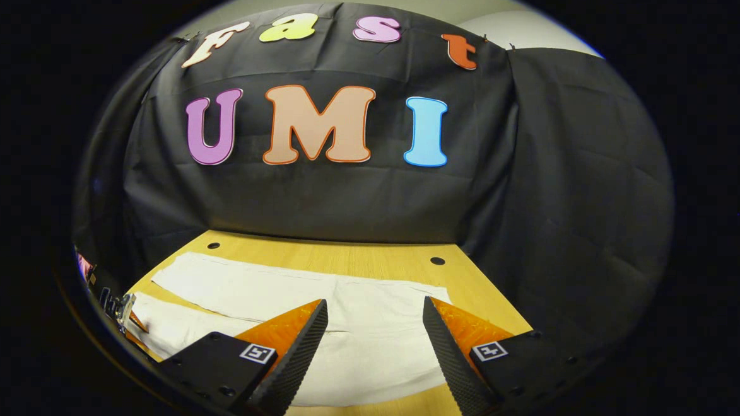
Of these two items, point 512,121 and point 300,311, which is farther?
point 512,121

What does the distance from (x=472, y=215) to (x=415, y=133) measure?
449mm

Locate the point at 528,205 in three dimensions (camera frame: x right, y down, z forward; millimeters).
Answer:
(674, -19, 669)

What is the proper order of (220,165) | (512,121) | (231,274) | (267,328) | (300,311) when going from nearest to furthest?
(267,328) → (300,311) → (231,274) → (220,165) → (512,121)

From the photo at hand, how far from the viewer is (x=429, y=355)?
0.280 metres

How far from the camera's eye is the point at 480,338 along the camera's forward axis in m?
0.076

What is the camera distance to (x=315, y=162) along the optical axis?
2.083 ft

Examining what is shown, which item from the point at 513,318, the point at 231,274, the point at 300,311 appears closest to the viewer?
the point at 300,311

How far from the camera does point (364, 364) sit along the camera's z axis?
0.864ft

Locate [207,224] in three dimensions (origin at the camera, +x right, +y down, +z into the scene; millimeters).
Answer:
(-739, 76, 702)

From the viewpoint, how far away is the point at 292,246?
0.694 meters

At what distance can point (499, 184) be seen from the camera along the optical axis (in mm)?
763

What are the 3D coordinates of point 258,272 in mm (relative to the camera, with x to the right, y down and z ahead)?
(-329, 212, 506)

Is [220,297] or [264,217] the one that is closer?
[220,297]

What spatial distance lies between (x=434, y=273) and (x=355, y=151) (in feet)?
1.644

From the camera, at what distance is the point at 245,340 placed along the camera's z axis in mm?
72

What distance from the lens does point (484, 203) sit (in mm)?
782

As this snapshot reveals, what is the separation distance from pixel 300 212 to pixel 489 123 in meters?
0.855

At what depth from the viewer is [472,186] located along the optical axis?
2.406 feet

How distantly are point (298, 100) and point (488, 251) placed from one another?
3.514 feet

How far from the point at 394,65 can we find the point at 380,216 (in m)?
0.654

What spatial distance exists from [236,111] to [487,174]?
0.991 m

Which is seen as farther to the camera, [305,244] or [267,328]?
[305,244]
